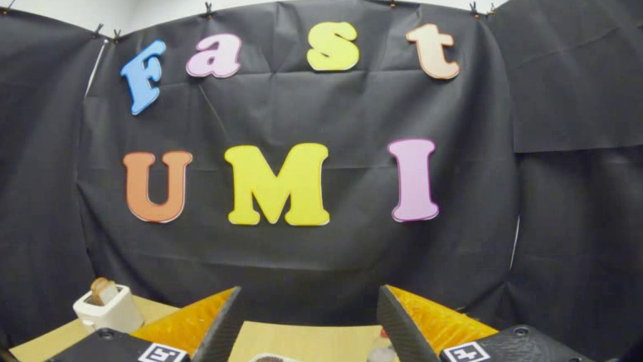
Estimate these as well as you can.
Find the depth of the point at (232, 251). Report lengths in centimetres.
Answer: 84.9 centimetres
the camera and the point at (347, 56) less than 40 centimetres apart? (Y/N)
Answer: N
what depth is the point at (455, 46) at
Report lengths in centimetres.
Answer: 87.2 centimetres
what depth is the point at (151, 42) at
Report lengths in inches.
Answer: 34.7 inches
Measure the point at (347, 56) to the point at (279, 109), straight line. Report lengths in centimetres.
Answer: 34.5 centimetres
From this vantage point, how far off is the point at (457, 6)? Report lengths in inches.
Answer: 34.9 inches
